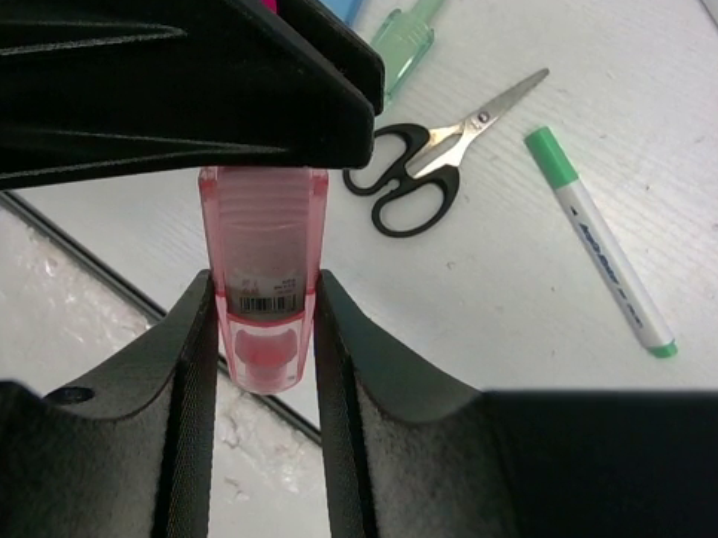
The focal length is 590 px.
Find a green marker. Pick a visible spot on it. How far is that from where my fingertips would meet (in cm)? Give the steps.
Where the fingertips would meet: at (267, 274), depth ≈ 14.9 cm
Green marker: at (596, 238), depth ≈ 28.0 cm
Ahead = object depth − fingertip depth = 28.0 − 14.9 = 13.1 cm
Right of the fingertips ≈ 15.7 cm
Down from the fingertips ≈ -0.1 cm
Distance = √(ahead² + right² + down²) = √(13.1² + 15.7² + (-0.1)²) = 20.4 cm
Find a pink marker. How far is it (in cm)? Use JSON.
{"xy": [263, 213], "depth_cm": 12.2}
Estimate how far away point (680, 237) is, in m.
0.277
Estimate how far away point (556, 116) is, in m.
0.293
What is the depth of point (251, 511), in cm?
32.1
